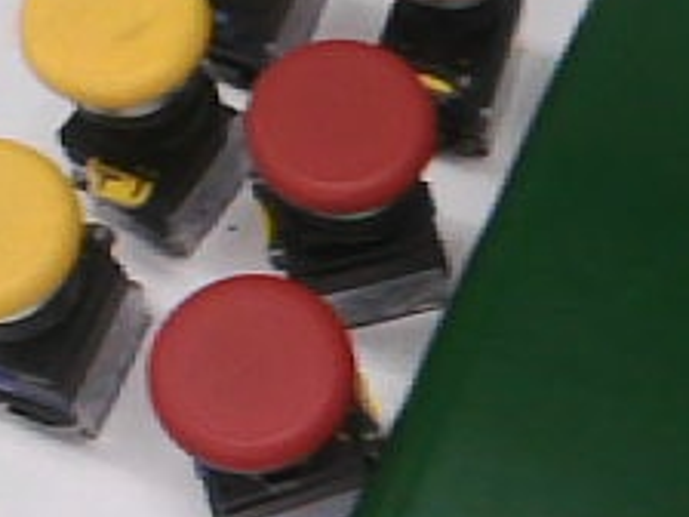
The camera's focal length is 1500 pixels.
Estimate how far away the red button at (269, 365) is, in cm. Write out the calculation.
Actual size: about 3.7 cm
Edges: (161, 420), (343, 329)
Apparent size = sqrt((343 - 161)^2 + (420 - 329)^2) = 203 px
Depth = focal length * actual size / apparent size = 1500 * 3.7 / 203 = 27.3 cm
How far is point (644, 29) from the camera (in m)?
0.314
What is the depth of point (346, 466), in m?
0.309
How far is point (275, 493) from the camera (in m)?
0.311
